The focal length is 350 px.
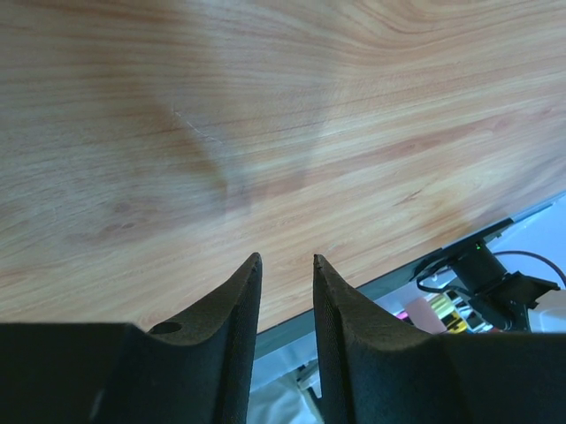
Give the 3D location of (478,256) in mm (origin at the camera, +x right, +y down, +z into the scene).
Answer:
(286, 64, 518)

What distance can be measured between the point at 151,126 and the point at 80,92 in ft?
0.066

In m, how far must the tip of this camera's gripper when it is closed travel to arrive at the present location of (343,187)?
0.058

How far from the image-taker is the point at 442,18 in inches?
4.54

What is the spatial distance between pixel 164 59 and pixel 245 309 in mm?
66

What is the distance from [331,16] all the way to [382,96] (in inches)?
1.90

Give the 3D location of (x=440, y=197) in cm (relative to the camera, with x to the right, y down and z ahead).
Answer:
(12.6, -1.4, 28.6)

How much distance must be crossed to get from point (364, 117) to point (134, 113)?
0.088m

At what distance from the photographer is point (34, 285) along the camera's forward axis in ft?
0.420

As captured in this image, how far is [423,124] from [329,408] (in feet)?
0.447

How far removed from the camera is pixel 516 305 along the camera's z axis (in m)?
0.458

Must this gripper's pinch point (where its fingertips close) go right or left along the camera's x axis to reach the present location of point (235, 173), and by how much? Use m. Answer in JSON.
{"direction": "left", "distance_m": 0.019}

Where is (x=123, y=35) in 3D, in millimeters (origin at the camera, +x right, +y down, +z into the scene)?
(-36, -39, 74)

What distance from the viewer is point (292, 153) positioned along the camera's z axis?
0.451 ft

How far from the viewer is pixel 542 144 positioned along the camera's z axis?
0.984ft

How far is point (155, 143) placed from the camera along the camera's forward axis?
101mm

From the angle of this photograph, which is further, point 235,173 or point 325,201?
point 325,201

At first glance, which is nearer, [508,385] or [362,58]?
[508,385]

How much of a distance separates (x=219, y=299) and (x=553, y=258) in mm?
879

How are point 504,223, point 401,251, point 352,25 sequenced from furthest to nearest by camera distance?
point 504,223, point 401,251, point 352,25

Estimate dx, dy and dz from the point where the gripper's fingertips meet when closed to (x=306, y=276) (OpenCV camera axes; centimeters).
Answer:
(1.6, 3.1, 13.8)

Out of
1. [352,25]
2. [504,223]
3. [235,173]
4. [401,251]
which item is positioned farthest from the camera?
[504,223]

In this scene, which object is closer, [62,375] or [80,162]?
[62,375]

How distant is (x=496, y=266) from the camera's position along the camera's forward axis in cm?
50.9

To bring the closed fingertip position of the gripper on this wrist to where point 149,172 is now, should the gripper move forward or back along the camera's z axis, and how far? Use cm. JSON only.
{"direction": "back", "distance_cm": 3.9}

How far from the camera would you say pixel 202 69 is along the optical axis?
0.089 meters

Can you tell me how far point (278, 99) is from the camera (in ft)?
0.361
